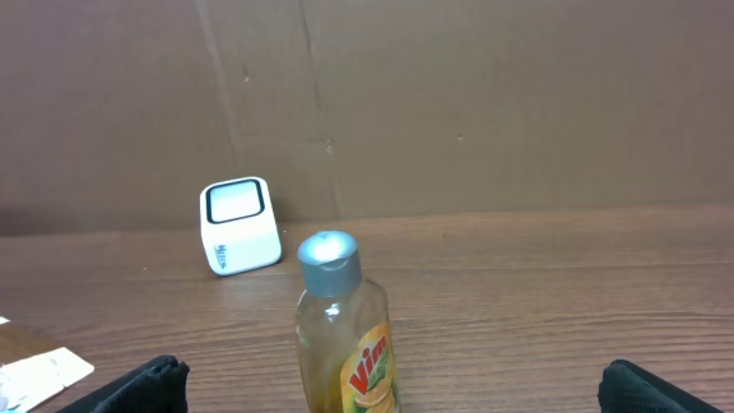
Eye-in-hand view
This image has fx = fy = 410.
distance camera the bottle
approx. 0.222 metres
Is the bottle sitting left or right of the fingertips?
left
